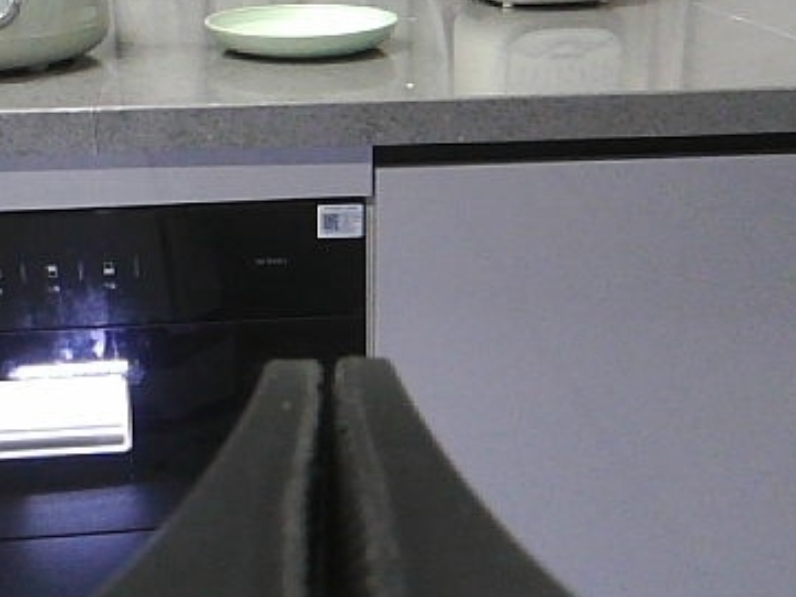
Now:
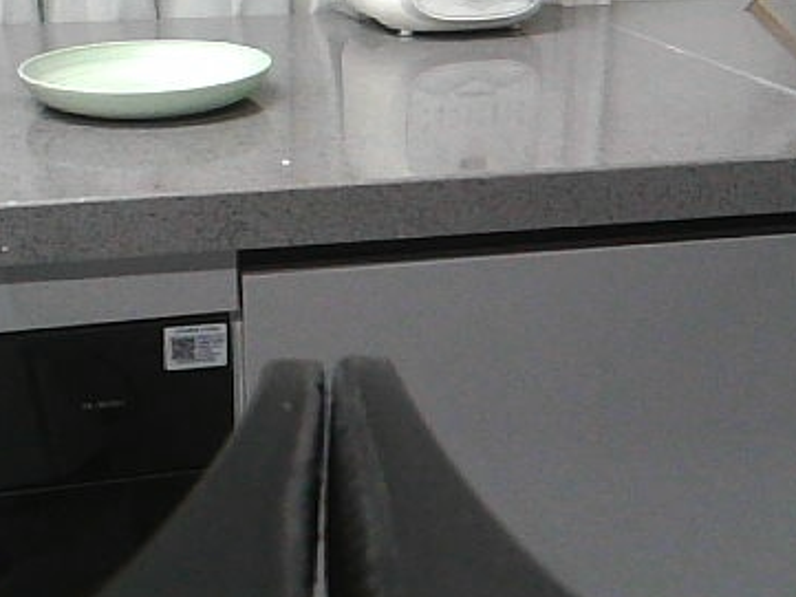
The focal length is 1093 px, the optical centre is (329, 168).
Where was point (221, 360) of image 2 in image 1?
[358, 232]
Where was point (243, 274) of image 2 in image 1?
[376, 167]
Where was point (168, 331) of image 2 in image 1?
[320, 208]
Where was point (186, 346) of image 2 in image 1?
[332, 220]
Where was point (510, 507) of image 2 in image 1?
[578, 362]
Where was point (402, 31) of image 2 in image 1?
[504, 4]
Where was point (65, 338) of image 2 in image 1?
[246, 208]
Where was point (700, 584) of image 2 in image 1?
[733, 438]
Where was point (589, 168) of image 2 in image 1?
[642, 92]
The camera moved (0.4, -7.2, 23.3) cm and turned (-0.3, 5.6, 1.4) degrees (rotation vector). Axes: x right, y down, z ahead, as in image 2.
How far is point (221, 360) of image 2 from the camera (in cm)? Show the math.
Match in image 1: (358, 232)
Lens distortion: small
With the camera's turn undone = (358, 232) rotated by (0.3, -5.6, -1.4) degrees = (253, 227)
Disparity in y = 227 - 360 = -133 px
Pixels from centre = 227 - 168 = 59 px
Depth = (focal length * move down - pixels from centre * move ahead) / disparity = (1093 * (-7.2) - 59 * 23.3) / (-133) = (-7869.6 - 1374.7) / (-133) = -9244.3 / (-133) = 69.5 cm
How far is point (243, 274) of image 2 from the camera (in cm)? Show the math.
Match in image 1: (376, 167)
Lens distortion: small
With the camera's turn undone = (376, 167) rotated by (0.3, -5.6, -1.4) degrees = (269, 161)
Disparity in y = 161 - 274 = -113 px
Pixels from centre = 161 - 168 = -7 px
Depth = (focal length * move down - pixels from centre * move ahead) / disparity = (1093 * (-7.2) - (-7) * 23.3) / (-113) = (-7869.6 - (-163.1)) / (-113) = -7706.5 / (-113) = 68.2 cm
